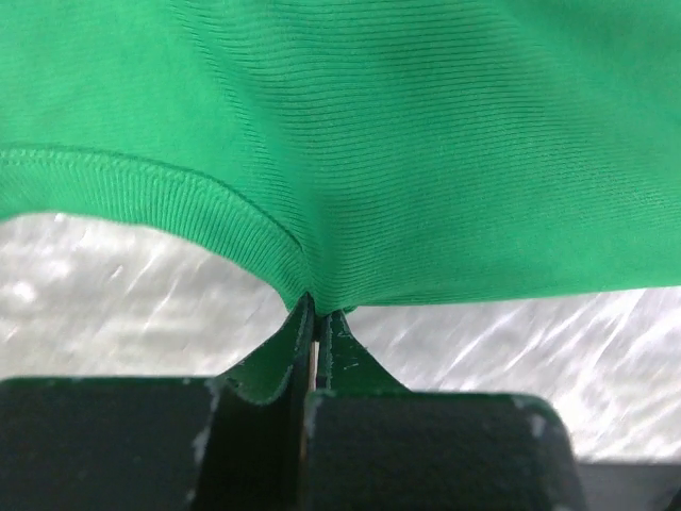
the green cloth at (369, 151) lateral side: right
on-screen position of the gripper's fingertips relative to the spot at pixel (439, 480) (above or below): above
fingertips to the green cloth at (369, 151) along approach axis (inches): 1.1
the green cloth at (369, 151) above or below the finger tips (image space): above
